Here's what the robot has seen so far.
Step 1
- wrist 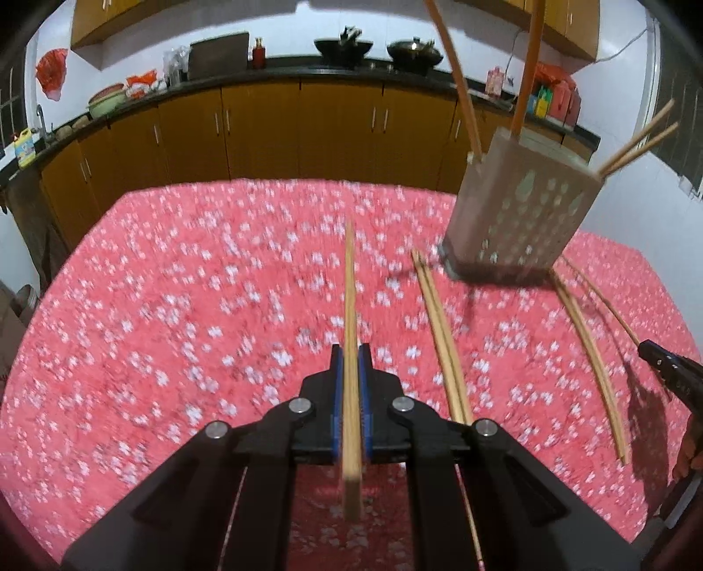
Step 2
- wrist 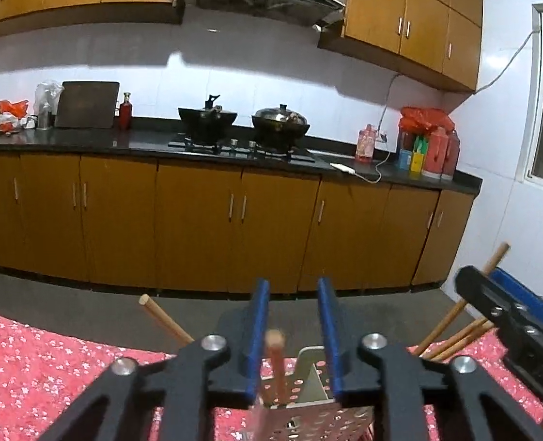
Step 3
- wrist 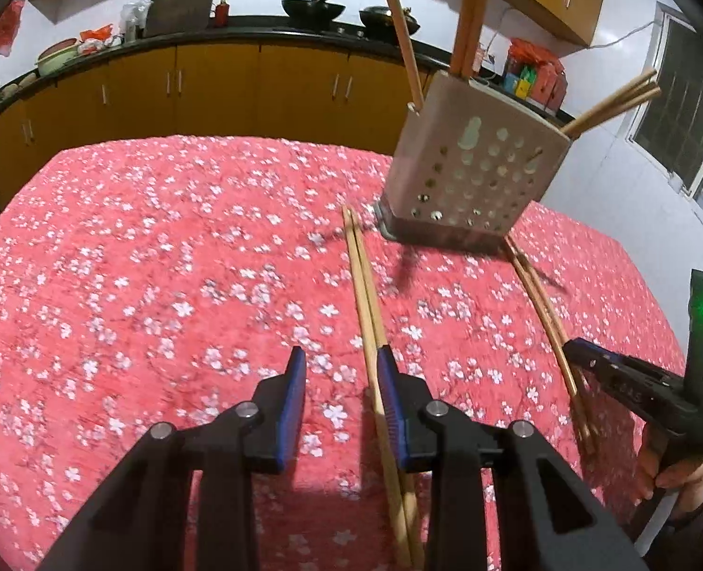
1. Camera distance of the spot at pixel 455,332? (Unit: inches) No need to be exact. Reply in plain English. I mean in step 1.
The estimated depth of the spot at pixel 455,332 from the camera is 8 in.
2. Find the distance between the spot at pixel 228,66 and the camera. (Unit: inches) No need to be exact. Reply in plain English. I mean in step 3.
The image puts the spot at pixel 228,66 at a depth of 35 in.
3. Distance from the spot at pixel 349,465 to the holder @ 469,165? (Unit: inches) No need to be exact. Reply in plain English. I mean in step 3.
Going straight from the holder @ 469,165 to the spot at pixel 349,465 covers 8 in.
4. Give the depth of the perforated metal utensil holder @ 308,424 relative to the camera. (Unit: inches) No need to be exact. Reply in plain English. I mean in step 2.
The depth of the perforated metal utensil holder @ 308,424 is 9 in.
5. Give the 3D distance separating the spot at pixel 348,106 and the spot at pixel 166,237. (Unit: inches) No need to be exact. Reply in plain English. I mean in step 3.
The spot at pixel 348,106 and the spot at pixel 166,237 are 49 in apart.
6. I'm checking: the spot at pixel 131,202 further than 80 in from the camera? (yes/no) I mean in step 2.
no
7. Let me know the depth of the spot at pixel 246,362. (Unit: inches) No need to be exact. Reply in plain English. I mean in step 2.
Relative to the camera, the spot at pixel 246,362 sits at a depth of 3 in.
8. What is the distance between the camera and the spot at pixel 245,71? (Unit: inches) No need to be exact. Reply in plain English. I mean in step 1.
Seen from the camera, the spot at pixel 245,71 lies at a depth of 43 in.
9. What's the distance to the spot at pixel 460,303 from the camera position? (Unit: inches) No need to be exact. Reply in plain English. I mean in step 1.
Seen from the camera, the spot at pixel 460,303 lies at a depth of 9 in.
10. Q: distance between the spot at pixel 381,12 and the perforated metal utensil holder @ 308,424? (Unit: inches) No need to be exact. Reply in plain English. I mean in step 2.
The distance from the spot at pixel 381,12 to the perforated metal utensil holder @ 308,424 is 74 in.
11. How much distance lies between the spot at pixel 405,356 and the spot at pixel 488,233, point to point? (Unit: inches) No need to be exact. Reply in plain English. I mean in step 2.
The distance from the spot at pixel 405,356 to the spot at pixel 488,233 is 81 in.
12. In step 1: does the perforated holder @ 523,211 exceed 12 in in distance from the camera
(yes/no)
no
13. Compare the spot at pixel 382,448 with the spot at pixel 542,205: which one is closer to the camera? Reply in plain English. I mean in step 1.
From the camera's viewpoint, the closer of the spot at pixel 382,448 and the spot at pixel 542,205 is the spot at pixel 382,448.
